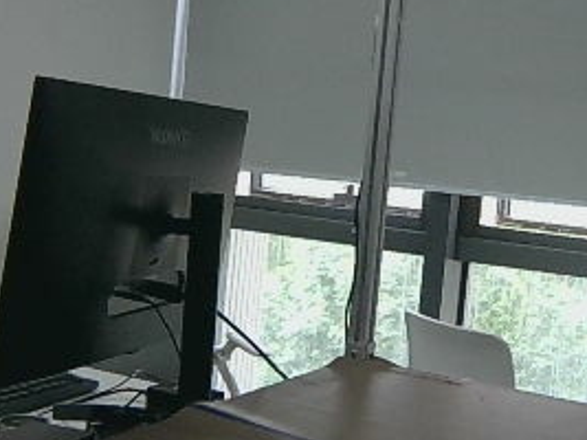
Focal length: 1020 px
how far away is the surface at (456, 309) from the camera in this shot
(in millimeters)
2898 millimeters.
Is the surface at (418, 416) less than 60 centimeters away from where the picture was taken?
No.
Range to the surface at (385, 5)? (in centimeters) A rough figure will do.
145 centimeters.
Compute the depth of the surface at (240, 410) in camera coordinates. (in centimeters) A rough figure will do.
116 centimeters.
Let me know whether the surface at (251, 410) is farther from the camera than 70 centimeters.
Yes.
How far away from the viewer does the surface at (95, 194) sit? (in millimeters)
1166 millimeters.
